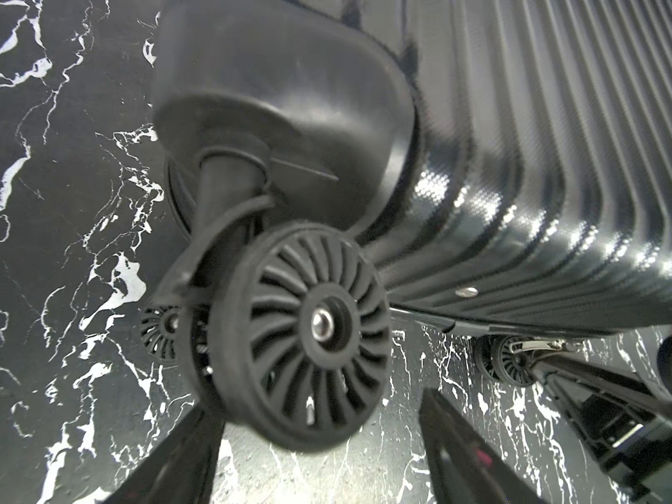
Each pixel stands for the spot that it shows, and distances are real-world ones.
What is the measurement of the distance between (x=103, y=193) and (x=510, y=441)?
0.48 meters

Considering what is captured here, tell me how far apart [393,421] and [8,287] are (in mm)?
332

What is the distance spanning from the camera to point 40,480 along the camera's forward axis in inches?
6.89

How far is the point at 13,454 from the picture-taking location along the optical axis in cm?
17.3

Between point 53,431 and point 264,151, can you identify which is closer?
point 264,151

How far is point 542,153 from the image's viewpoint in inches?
4.17

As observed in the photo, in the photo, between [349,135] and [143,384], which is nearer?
[349,135]

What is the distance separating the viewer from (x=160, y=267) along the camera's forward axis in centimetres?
23.3

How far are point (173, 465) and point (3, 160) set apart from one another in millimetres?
285

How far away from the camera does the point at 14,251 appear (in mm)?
197

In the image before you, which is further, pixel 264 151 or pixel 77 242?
pixel 77 242

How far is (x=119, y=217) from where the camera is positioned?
23.0 centimetres

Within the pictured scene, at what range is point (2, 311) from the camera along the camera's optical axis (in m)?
0.19

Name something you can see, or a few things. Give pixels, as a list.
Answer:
- spoked wheel (301, 336)

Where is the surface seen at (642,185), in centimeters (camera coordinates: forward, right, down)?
(12.3, 12.9, -2.6)

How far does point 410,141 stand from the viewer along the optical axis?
0.293 feet

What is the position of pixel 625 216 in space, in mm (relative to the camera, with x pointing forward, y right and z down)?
(115, 113, -13)

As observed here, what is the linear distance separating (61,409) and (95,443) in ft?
0.10
